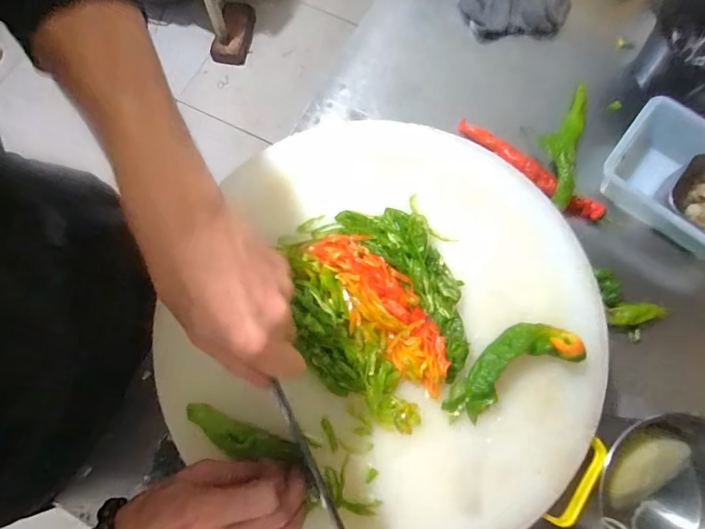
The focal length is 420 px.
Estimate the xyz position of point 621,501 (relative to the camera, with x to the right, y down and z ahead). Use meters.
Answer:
(0.269, 0.237, 0.421)

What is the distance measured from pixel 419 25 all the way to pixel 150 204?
564 mm

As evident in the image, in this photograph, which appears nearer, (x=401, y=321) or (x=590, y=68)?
(x=401, y=321)

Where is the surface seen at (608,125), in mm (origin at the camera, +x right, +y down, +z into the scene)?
(394, -213, 649)

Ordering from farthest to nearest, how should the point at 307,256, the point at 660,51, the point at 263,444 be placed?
1. the point at 660,51
2. the point at 307,256
3. the point at 263,444

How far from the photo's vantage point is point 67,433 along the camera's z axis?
1.280ft

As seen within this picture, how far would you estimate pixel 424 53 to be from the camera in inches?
24.75

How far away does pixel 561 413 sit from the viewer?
378 millimetres

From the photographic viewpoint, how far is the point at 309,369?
37.4 cm

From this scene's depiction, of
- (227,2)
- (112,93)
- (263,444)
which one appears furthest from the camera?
(227,2)

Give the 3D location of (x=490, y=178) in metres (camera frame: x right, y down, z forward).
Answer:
(0.146, -0.091, 0.445)

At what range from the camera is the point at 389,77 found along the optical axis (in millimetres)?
623

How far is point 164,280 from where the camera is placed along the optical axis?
247mm

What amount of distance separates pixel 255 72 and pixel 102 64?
150.2cm

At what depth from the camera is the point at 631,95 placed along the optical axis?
0.625 m

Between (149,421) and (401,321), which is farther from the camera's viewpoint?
(149,421)

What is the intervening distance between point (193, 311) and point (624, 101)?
68.1 cm

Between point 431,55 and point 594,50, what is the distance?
0.837ft

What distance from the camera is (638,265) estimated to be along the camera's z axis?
607mm

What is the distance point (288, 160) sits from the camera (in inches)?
18.05

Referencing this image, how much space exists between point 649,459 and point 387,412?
28.0cm

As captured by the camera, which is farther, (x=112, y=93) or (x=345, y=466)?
(x=345, y=466)

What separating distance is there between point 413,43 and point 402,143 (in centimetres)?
26.8
